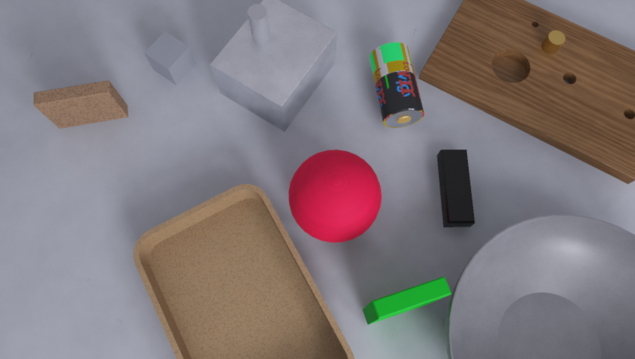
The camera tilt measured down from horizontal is 71 deg.
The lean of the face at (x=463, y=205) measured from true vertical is 90 deg.
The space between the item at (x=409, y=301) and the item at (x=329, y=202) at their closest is 1.8 inches.
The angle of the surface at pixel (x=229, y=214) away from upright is 90 deg.
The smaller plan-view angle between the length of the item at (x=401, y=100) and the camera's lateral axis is 81 deg.
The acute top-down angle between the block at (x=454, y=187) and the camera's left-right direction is 90 deg.
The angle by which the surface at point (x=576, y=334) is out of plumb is 90 deg.
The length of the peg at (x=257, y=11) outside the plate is 1.3 inches.
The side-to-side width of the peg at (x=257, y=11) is 0.5 inches.
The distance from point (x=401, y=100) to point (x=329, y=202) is 4.4 inches.
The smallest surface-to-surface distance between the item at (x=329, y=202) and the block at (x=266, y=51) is 1.7 inches.
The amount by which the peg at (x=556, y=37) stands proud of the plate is 0.6 inches.
